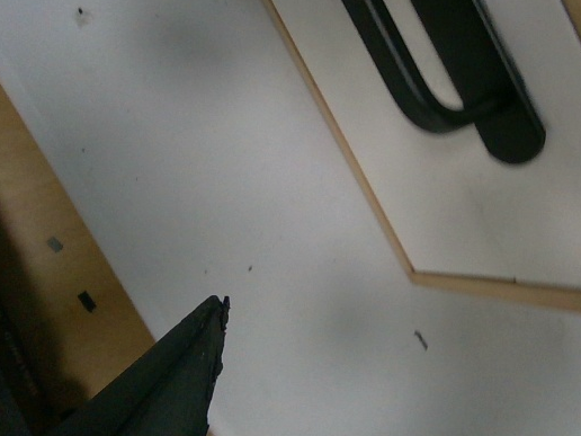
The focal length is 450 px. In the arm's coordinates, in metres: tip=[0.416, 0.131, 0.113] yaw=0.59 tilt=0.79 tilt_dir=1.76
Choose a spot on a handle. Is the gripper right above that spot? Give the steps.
Handle: at (477, 62)
Where the gripper would land: (247, 285)
Gap right in the image ≈ 0.048 m
Gap up in the image ≈ 0.079 m
Image right, in the arm's axes = (cos(yaw), sin(yaw)) = (cos(0.59), sin(0.59)) = (0.831, 0.556)
Image up, in the arm's axes = (-sin(yaw), cos(yaw)) = (-0.556, 0.831)
Move = gap right * image right + gap up * image up = 0.048 * (0.831, 0.556) + 0.079 * (-0.556, 0.831) = (-0.004, 0.092) m
Target = tip + move = (0.416, 0.131) + (-0.004, 0.092) = (0.412, 0.223) m
Distance to move = sqrt((-0.004)^2 + 0.092^2) = 0.092 m
Lined up (within 0.02 m)? 0.092 >= 0.02, so no
